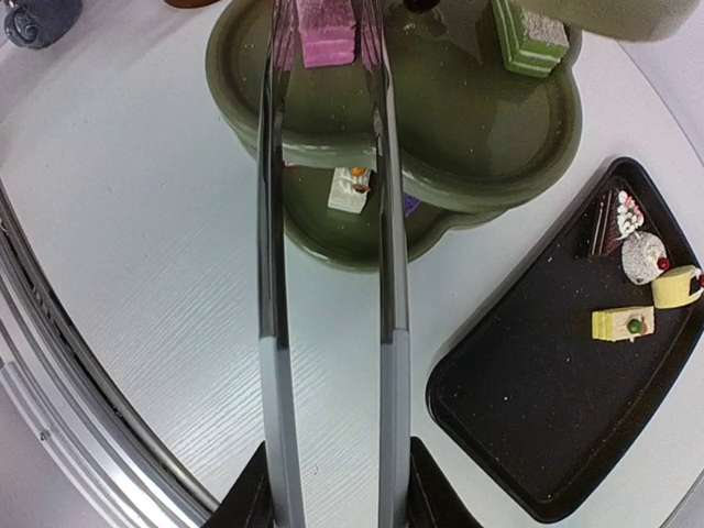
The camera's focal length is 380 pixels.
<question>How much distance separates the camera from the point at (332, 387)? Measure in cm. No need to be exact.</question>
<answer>roughly 31 cm</answer>
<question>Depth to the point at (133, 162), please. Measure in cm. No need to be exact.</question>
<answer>roughly 31 cm</answer>
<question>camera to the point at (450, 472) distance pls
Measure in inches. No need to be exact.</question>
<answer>roughly 12 in</answer>
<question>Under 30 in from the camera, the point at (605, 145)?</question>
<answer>yep</answer>
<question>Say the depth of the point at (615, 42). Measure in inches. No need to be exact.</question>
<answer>roughly 14 in</answer>
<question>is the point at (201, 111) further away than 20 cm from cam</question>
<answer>yep</answer>
